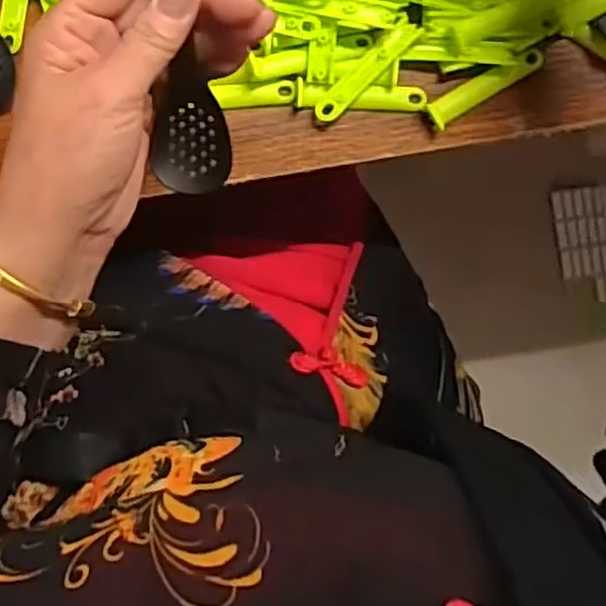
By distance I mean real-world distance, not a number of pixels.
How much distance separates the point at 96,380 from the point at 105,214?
6.44 inches

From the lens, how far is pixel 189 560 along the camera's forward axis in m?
0.288

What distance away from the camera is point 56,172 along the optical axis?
0.256 m

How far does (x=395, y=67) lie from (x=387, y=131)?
3.8 centimetres

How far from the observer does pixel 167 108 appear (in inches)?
12.53

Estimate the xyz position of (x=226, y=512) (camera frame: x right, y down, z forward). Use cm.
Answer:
(-3.3, 7.7, 29.6)

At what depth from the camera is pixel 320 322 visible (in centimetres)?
48.3

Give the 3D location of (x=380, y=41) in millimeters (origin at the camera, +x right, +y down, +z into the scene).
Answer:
(45, -150, 390)

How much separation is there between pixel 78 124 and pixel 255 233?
0.273 m

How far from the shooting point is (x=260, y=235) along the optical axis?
0.521 metres

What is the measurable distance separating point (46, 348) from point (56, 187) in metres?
0.082

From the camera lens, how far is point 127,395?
0.414 m

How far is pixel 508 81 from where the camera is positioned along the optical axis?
408 mm

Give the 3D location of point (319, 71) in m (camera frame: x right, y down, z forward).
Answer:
(0.010, -0.131, 0.385)

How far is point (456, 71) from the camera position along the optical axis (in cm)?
40.2

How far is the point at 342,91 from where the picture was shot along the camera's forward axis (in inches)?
15.33
